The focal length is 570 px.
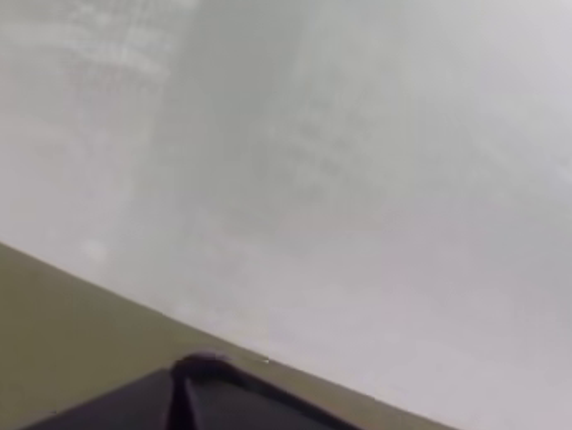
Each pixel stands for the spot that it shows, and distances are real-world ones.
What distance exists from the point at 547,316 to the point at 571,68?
0.633 ft

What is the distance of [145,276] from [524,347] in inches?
12.04

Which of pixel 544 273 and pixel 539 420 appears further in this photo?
pixel 539 420

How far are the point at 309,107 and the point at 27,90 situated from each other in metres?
0.182

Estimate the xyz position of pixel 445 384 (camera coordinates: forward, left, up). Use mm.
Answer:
(451, -137, -138)

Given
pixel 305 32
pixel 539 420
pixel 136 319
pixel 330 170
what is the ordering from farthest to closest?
pixel 539 420 → pixel 330 170 → pixel 305 32 → pixel 136 319

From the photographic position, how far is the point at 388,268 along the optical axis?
1.297ft

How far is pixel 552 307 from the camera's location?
0.402 metres

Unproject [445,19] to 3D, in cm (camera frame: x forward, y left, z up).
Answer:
(29.8, -9.2, 10.7)

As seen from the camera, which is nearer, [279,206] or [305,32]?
[305,32]

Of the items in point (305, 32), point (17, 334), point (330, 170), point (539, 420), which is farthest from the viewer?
point (539, 420)

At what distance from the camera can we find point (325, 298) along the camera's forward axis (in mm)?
413

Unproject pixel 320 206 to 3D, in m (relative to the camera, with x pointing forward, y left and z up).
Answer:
(0.373, -0.023, 0.005)

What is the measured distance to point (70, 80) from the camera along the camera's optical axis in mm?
336

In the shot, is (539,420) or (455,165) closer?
(455,165)

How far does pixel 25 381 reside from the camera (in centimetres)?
21.5

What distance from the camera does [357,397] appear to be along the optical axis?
0.291 m

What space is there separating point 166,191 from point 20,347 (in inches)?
6.74

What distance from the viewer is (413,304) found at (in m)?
0.411

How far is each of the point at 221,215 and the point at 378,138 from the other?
0.384 ft

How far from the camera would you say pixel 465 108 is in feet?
1.068

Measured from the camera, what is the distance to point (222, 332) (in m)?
0.437

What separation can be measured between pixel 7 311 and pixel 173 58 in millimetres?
174
